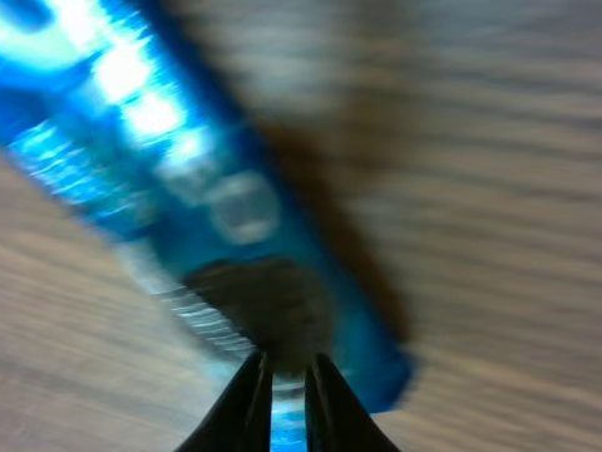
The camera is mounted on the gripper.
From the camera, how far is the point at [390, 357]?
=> 14.2cm
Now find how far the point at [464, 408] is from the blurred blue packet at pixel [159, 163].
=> 14.0cm
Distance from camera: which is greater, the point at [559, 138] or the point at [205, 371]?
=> the point at [205, 371]
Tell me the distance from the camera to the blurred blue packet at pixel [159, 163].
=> 11.0cm
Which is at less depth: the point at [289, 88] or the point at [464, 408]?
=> the point at [289, 88]
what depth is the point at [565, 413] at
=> 15.1cm
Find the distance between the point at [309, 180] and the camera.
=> 11.9cm
